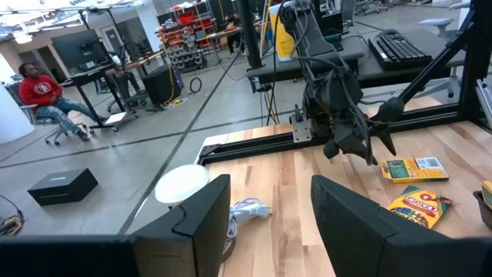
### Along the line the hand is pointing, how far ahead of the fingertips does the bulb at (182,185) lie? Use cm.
26.0

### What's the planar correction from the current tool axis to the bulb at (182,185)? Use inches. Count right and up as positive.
-4.6, -5.9

